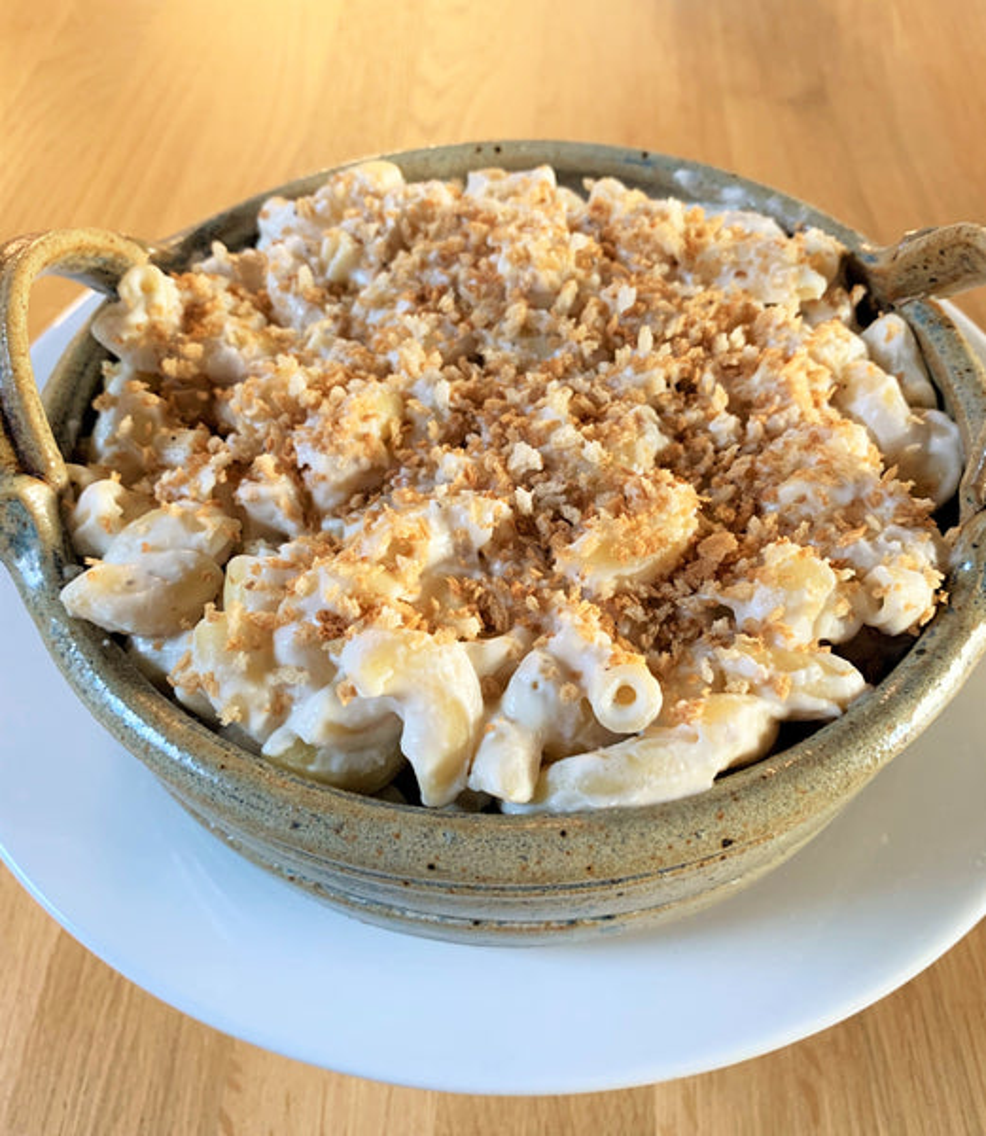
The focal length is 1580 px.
Q: How about the cavatappi pasta, does it exceed 70 millimetres across?
A: Yes
Q: What depth would a depth sensor at the camera report for the cavatappi pasta (mm)? Tell me briefly.
A: Close to 250 millimetres.
